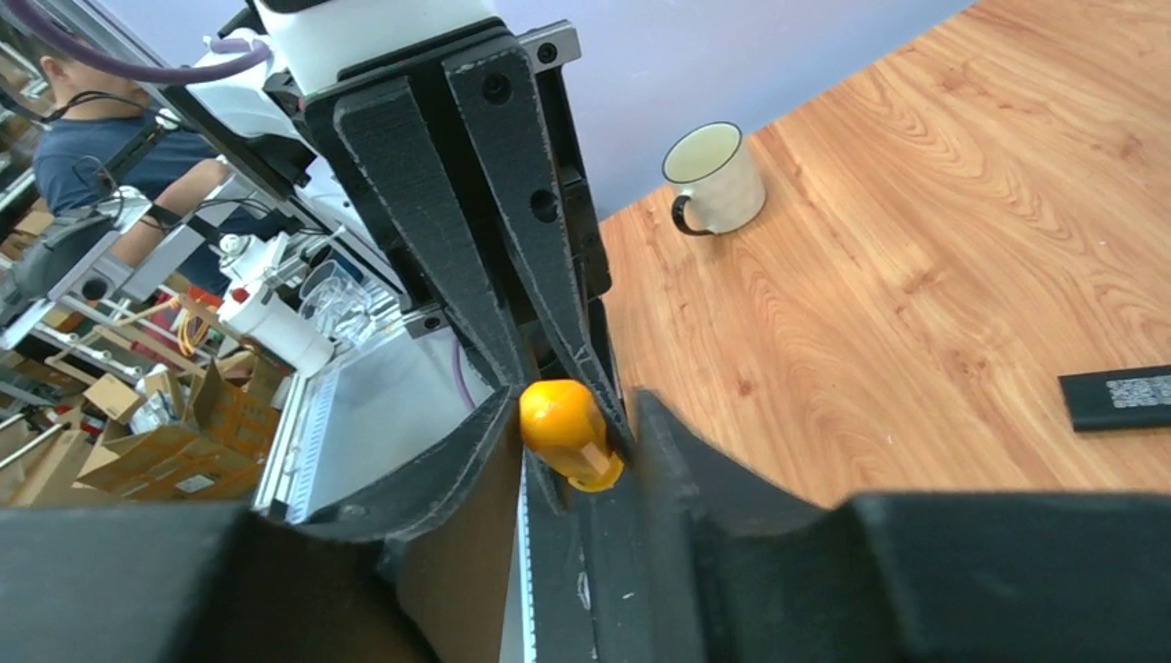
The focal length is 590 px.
If I put my fingers on the right side of the black remote, from the camera's view, are they between the black remote and the cream mug?
Options: yes | no
no
To have a horizontal scan of the image reach the cream mug only after the black remote, should it begin at the left or right edge?
Options: left | right
right
